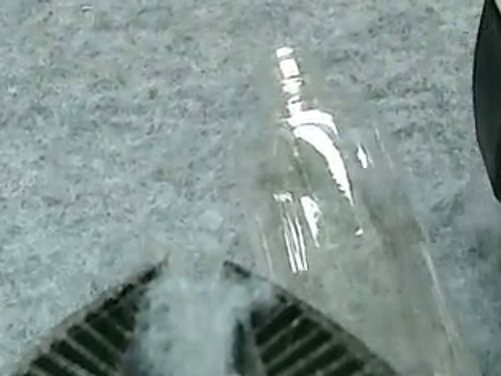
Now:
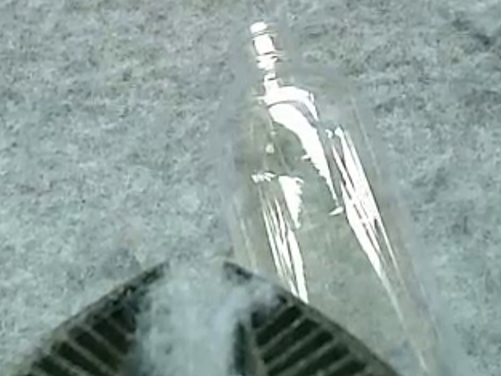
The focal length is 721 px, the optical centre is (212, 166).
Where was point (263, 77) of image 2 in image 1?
[287, 100]
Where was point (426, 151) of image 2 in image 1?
[444, 176]
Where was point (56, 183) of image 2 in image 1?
[82, 196]
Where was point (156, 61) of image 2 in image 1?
[182, 81]
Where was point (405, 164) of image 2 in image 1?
[424, 188]
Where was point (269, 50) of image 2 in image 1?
[294, 74]
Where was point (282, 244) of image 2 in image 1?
[302, 262]
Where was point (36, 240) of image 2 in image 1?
[61, 251]
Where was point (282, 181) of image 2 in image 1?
[303, 201]
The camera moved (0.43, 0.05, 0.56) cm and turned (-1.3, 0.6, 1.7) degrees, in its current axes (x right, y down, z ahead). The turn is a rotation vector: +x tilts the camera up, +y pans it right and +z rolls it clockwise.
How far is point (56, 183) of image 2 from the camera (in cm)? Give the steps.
Same point in image 1: (82, 196)
Lens distortion: small
With the camera's turn undone = (82, 196) rotated by (1.3, -0.6, -1.7) degrees = (75, 184)
Shift in x = 75 - 56 = 19 px
Pixels from centre = 75 - 212 = -137 px
Depth = (focal length * move right - pixels from centre * move ahead) / shift = (721 * 0.43 - (-137) * 0.56) / 19 = (310.03 - (-76.72)) / 19 = 386.75 / 19 = 20.4 cm
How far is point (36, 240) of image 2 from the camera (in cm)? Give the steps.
Same point in image 1: (61, 251)
Lens distortion: small
With the camera's turn undone = (61, 251) rotated by (1.3, -0.6, -1.7) degrees = (56, 239)
Shift in x = 56 - 36 = 20 px
Pixels from centre = 56 - 212 = -156 px
Depth = (focal length * move right - pixels from centre * move ahead) / shift = (721 * 0.43 - (-156) * 0.56) / 20 = (310.03 - (-87.36)) / 20 = 397.39 / 20 = 19.9 cm
